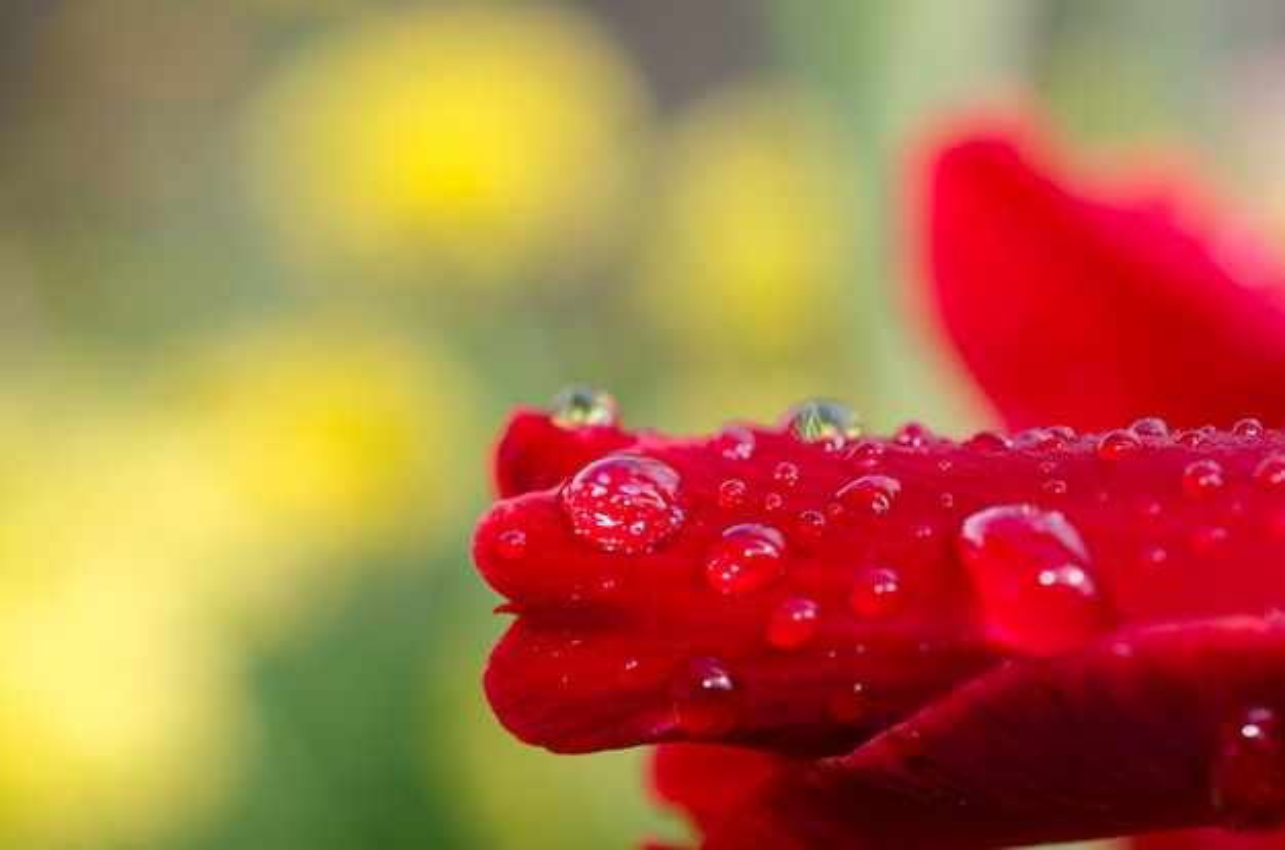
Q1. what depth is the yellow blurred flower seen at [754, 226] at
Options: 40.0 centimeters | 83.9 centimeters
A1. 40.0 centimeters

